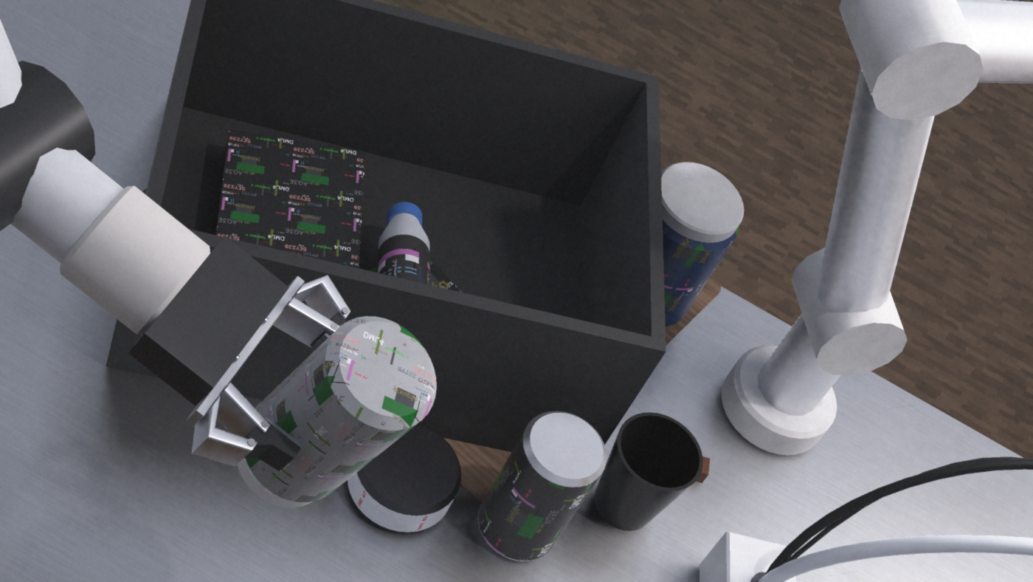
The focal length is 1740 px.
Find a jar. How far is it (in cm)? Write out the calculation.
Pixel: (344, 409)
Edge pixels: (293, 371), (375, 457)
Size in the image = √((375 − 293)² + (457 − 371)²) = 119 px
True size ≈ 7.0 cm
Depth = focal length × true size / size in the image = 1740 × 7.0 / 119 = 102.4 cm
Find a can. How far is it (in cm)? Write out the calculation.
Pixel: (409, 482)
Edge pixels: (369, 519), (454, 451)
Size in the image = √((454 − 369)² + (519 − 451)²) = 109 px
True size ≈ 8.6 cm
Depth = focal length × true size / size in the image = 1740 × 8.6 / 109 = 137.3 cm
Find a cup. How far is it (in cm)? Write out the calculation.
Pixel: (654, 461)
Edge pixels: (628, 530), (672, 419)
Size in the image = √((672 − 628)² + (530 − 419)²) = 119 px
True size ≈ 9.7 cm
Depth = focal length × true size / size in the image = 1740 × 9.7 / 119 = 141.8 cm
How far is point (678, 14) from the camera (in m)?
3.157
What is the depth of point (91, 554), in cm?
125.2
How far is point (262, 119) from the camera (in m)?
1.544
